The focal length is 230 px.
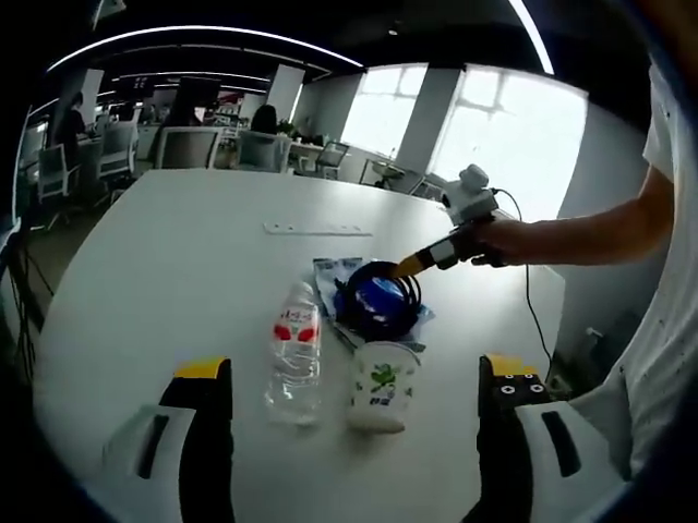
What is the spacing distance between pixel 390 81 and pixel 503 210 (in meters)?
3.013

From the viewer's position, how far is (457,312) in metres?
0.436

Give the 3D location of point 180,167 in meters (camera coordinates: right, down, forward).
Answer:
(-1.155, -0.610, 1.103)

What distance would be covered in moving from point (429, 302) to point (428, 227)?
56.5cm

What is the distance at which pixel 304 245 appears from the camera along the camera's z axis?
0.482 m

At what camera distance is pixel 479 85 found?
201.1cm

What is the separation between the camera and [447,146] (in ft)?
8.458

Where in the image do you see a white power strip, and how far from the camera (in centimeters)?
(316,229), 57.0 centimeters

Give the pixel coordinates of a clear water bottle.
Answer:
[293,351]

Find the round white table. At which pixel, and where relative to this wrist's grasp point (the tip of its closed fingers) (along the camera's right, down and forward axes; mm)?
(175, 251), offset (-321, -66, 196)

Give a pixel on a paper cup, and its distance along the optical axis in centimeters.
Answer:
(380,385), 18.8 centimeters

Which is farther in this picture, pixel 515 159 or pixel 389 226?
pixel 515 159

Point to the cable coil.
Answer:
[376, 296]

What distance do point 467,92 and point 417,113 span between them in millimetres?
851

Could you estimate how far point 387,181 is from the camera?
3.105m

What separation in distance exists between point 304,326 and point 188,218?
42.1 centimetres

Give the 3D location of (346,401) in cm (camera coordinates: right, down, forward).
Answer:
(-1.0, 15.4, 21.6)

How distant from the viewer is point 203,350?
20.5cm

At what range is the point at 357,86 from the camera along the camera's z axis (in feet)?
12.429

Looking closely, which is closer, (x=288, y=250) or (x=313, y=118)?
(x=288, y=250)

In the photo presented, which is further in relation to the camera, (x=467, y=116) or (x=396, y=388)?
(x=467, y=116)

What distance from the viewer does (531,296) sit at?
663mm
